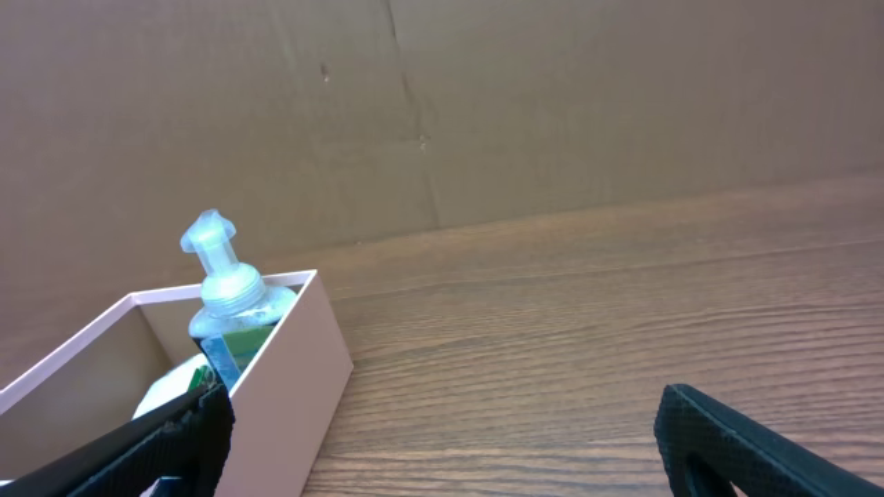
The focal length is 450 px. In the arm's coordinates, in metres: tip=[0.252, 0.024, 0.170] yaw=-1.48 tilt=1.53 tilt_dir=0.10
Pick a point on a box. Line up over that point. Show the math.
Box: at (72, 399)
Spot straight below the gripper: below the picture
Offset right in the picture ≈ -0.314 m
Offset up in the picture ≈ 0.179 m
Picture right, in the arm's axes = (cos(yaw), sin(yaw)) = (cos(-1.48), sin(-1.48)) = (0.091, -0.996)
Picture up, in the arm's axes = (-sin(yaw), cos(yaw)) = (0.996, 0.091)
Move = offset right · picture right + offset up · picture up = -0.314 · (0.091, -0.996) + 0.179 · (0.996, 0.091) = (0.150, 0.329) m
Target = tip + move = (0.252, 0.024) + (0.150, 0.329) = (0.402, 0.353) m
Distance to move = √(0.150² + 0.329²) = 0.362 m
Lined up already (within 0.02 m)? 0.362 ≥ 0.02, so no
